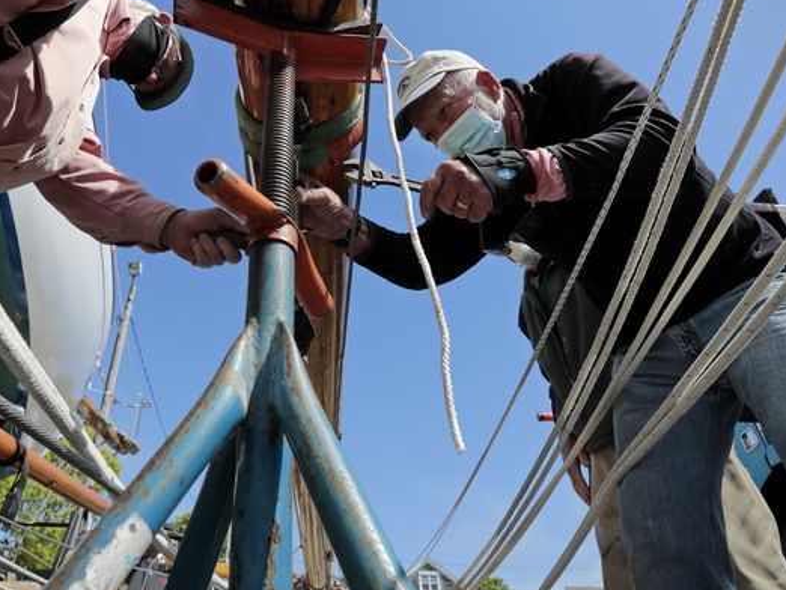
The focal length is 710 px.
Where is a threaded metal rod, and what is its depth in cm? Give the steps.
Pixel: (279, 134)
Opposite edges: (277, 206), (280, 51)
Span in the image = sqrt((280 - 277)**2 + (206 - 51)**2) = 155 px
Real span ~ 20.0 cm
Distance = focal length * real span / span in the image = 710 * 20.0 / 155 = 91.6 cm
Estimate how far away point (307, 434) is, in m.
0.62
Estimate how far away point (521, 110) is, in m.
1.28
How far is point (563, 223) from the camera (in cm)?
112.5
